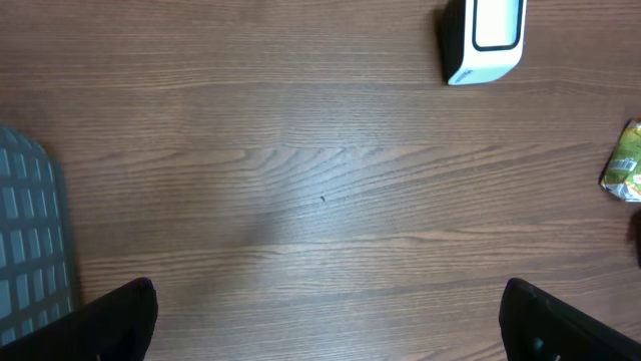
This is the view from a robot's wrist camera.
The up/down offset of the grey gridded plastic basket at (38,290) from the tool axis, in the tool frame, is 13.7 centimetres down.
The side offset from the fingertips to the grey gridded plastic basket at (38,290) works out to 24.7 centimetres left.
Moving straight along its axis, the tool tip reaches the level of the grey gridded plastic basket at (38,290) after 13.9 centimetres.
